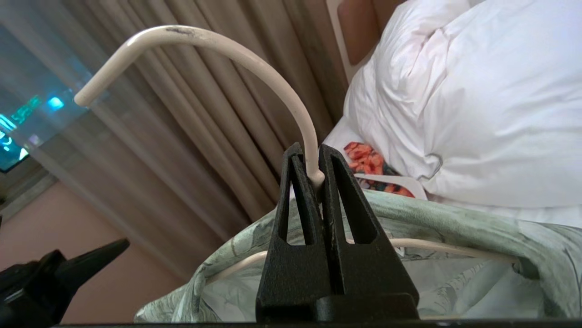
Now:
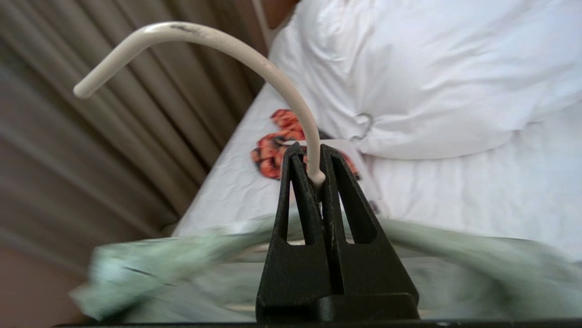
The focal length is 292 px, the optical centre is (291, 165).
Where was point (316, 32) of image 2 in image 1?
[389, 75]
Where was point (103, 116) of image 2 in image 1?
[204, 139]
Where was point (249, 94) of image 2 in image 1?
[330, 122]
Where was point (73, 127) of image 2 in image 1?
[182, 146]
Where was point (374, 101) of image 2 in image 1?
[444, 143]
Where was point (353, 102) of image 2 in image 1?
[423, 142]
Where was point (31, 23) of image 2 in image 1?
[164, 67]
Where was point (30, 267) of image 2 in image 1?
[139, 255]
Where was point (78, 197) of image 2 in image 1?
[178, 203]
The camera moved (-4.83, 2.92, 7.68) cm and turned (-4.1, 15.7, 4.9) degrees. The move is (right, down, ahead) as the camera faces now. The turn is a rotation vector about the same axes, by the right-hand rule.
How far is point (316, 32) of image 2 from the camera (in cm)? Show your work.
In image 1: (389, 75)
Lens distortion: small
Without the rotation = (389, 75) rotated by (4.1, -15.7, -4.9) degrees = (298, 52)
Disparity in y = 52 - 32 = 20 px
Pixels from centre = 52 - 165 = -113 px
Depth = (focal length * move down - pixels from centre * move ahead) / disparity = (292 * 2.92 - (-113) * 7.68) / 20 = (852.64 - (-867.84)) / 20 = 1720.48 / 20 = 86.0 cm
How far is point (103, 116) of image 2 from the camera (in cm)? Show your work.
In image 1: (204, 139)
Lens distortion: small
Without the rotation = (204, 139) rotated by (4.1, -15.7, -4.9) degrees = (102, 125)
Disparity in y = 125 - 116 = 9 px, too small to triangulate
Depth by eye ≈ 132.9 cm
